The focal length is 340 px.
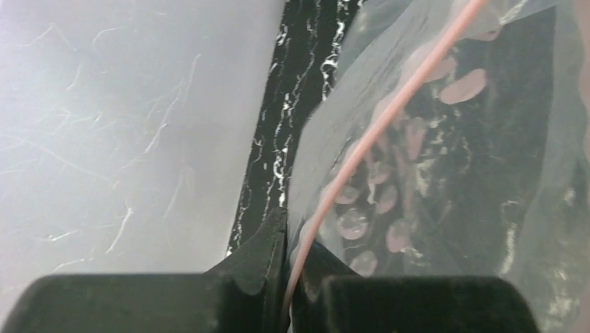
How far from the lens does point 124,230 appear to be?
406 millimetres

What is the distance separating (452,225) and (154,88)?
379mm

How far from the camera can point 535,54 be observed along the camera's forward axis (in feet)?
0.975

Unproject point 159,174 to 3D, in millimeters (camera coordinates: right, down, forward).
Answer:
(-179, 11, 442)

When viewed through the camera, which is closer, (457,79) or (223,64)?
(457,79)

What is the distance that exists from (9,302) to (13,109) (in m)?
0.187

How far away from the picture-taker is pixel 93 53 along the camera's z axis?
0.367m

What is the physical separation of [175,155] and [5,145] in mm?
185

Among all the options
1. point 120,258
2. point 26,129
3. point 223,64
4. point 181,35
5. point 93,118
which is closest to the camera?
point 26,129

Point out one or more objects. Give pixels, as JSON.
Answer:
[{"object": "pink zipper", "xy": [373, 135]}, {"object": "clear zip-top bag", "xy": [466, 182]}]

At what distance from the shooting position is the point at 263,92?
54.4 cm

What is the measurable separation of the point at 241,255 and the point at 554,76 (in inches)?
13.08

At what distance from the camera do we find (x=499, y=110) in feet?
1.012

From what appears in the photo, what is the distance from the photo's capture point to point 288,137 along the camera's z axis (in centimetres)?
48.8

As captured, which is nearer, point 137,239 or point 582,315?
point 582,315

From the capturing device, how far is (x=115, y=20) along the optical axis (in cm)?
38.4

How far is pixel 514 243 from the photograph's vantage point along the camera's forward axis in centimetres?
30.5

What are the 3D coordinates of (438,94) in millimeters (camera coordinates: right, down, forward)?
(137, -69, 325)
